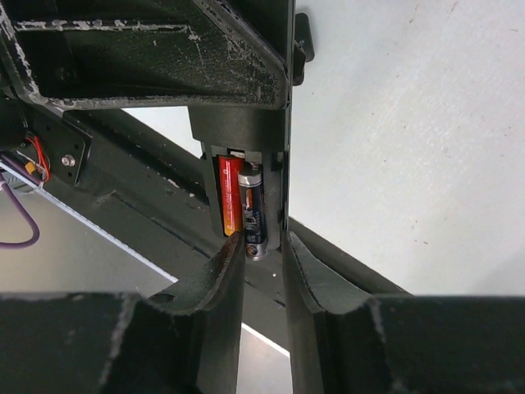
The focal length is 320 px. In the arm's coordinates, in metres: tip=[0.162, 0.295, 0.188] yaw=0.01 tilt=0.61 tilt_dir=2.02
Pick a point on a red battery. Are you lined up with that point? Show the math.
Red battery: at (229, 197)
Going straight down, the gripper lands at: (263, 235)
Gap right in the picture: about -0.012 m
Gap up in the picture: about 0.021 m
Picture right, in the arm's axes = (cos(yaw), sin(yaw)) = (cos(0.01), sin(0.01)) = (1.000, 0.010)
Picture up, in the arm's axes = (-sin(yaw), cos(yaw)) = (-0.010, 1.000)
Move = gap right * picture right + gap up * picture up = -0.012 * (1.000, 0.010) + 0.021 * (-0.010, 1.000) = (-0.012, 0.021) m
Goal = tip + move = (0.162, 0.295) + (-0.012, 0.021) = (0.150, 0.316) m
Distance to move = sqrt((-0.012)^2 + 0.021^2) = 0.024 m
Lined up (within 0.02 m)? 0.024 >= 0.02, so no
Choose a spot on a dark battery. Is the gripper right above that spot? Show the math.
Dark battery: at (250, 210)
Going straight down, the gripper lands at: (263, 235)
Gap right in the picture: about -0.002 m
Gap up in the picture: about 0.015 m
Picture right, in the arm's axes = (cos(yaw), sin(yaw)) = (cos(0.01), sin(0.01)) = (1.000, 0.010)
Picture up, in the arm's axes = (-sin(yaw), cos(yaw)) = (-0.010, 1.000)
Move = gap right * picture right + gap up * picture up = -0.002 * (1.000, 0.010) + 0.015 * (-0.010, 1.000) = (-0.002, 0.015) m
Goal = tip + move = (0.162, 0.295) + (-0.002, 0.015) = (0.160, 0.310) m
Distance to move = sqrt((-0.002)^2 + 0.015^2) = 0.015 m
Lined up (within 0.02 m)? 0.015 < 0.02, so yes
